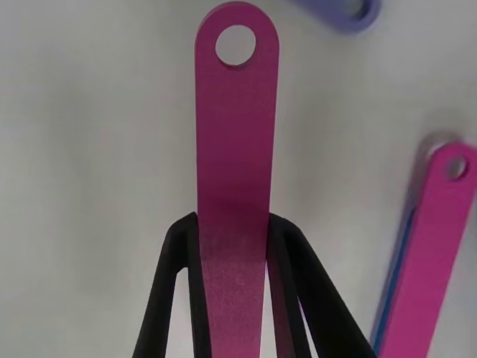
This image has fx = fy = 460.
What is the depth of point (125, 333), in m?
0.20
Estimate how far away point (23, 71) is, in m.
0.16
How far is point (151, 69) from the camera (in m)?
0.17
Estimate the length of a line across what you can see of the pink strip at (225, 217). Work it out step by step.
Real span ≈ 1.8 cm
Edges: (198, 217), (267, 217)
Apparent span = 267 − 198 = 69 px
